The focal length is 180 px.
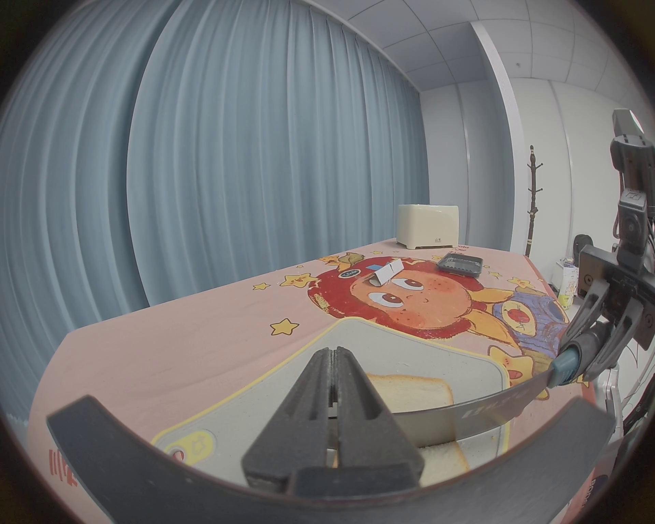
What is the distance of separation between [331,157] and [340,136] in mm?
187

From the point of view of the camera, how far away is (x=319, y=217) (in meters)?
1.128

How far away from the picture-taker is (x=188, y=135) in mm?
566

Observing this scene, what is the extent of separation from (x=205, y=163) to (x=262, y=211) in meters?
0.365

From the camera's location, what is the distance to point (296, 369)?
14.9 cm

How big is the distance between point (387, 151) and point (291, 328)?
186.5cm

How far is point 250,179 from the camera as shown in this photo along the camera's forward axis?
818 millimetres

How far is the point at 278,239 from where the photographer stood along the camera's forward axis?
976 millimetres

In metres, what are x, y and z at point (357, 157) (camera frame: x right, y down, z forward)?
(0.238, -0.814, 1.260)

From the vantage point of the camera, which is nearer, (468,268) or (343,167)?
(468,268)

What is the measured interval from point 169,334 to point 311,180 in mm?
1064

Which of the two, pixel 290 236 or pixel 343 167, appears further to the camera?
pixel 343 167

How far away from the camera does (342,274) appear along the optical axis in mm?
396

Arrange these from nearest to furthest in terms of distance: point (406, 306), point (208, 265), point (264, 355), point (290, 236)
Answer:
point (264, 355)
point (406, 306)
point (208, 265)
point (290, 236)

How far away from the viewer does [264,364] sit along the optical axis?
15.6 centimetres

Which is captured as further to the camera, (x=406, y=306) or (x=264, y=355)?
(x=406, y=306)

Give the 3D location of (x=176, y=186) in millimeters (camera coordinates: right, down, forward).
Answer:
(-620, -311, 562)

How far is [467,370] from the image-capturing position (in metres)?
0.120

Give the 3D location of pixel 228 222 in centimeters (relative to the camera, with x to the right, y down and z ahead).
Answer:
(-46.9, -18.5, 77.2)

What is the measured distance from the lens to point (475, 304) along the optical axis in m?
0.226

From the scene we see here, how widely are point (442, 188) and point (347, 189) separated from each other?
196.1cm

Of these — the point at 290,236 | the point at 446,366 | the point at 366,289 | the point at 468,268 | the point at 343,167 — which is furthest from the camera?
the point at 343,167

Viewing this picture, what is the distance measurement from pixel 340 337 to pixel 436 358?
10.4 centimetres
